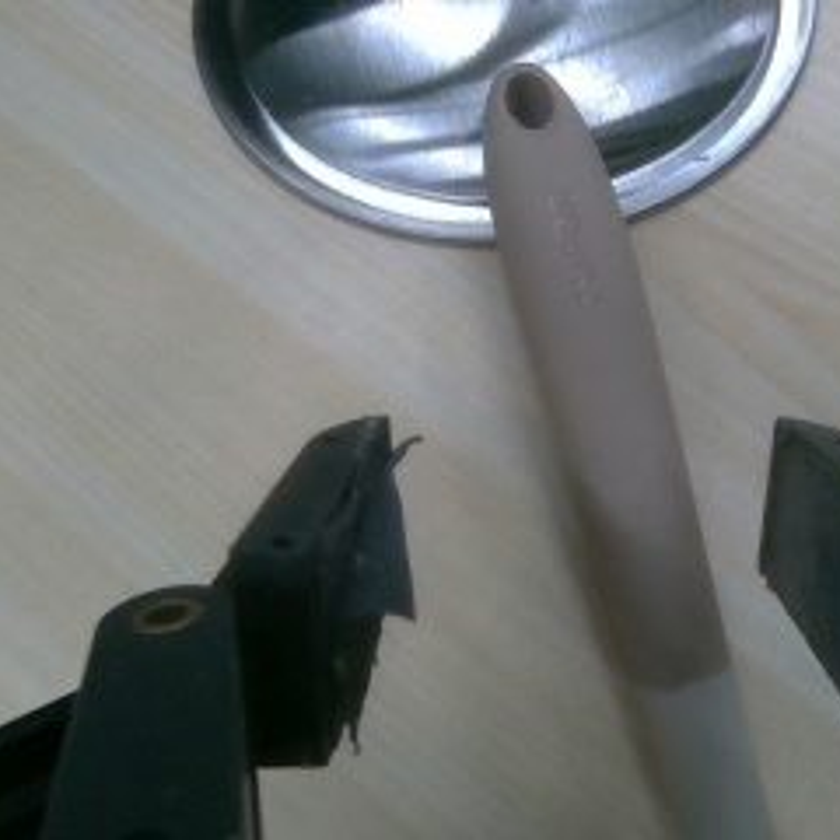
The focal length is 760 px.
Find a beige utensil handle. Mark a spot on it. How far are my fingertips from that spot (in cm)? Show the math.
Where the fingertips would meet: at (569, 464), depth ≈ 11.2 cm
Beige utensil handle: at (593, 351), depth ≈ 13.1 cm
Forward = object depth - fingertip depth = 13.1 - 11.2 = 1.9 cm
Right of the fingertips ≈ 0.5 cm
Down from the fingertips ≈ -1.8 cm
Total distance = √(forward² + right² + down²) = √(1.9² + 0.5² + (-1.8)²) = 2.7 cm
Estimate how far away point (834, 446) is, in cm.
9.0
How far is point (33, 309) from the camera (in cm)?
16.4
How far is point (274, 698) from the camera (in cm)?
6.8
